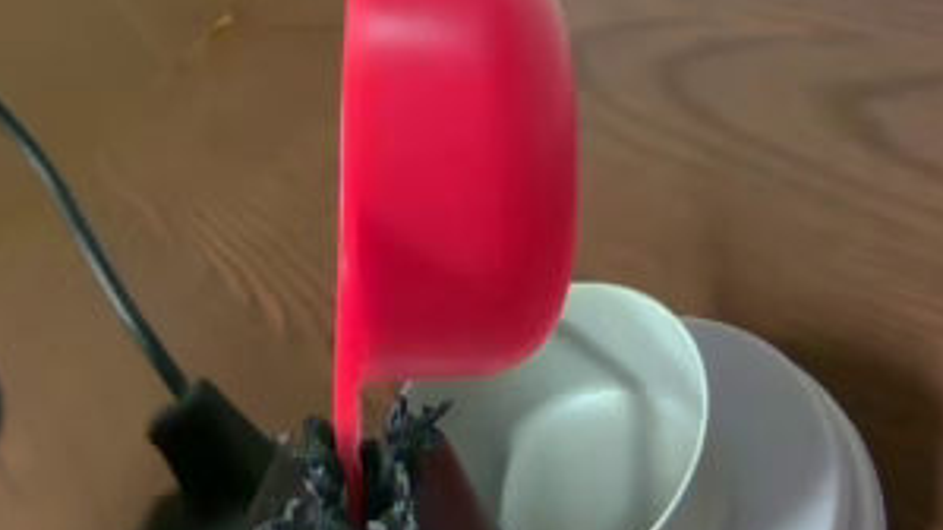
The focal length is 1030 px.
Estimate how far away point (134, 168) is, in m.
0.937
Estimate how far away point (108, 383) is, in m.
0.678
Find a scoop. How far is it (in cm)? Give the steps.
Position in the image: (458, 80)
Edge pixels: (342, 205), (575, 213)
Apparent span = sqrt((575 - 342)^2 + (213 - 205)^2) = 233 px
Actual span ≈ 2.1 cm
Distance = focal length * actual span / apparent span = 1030 * 2.1 / 233 = 9.3 cm
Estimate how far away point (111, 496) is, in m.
0.582
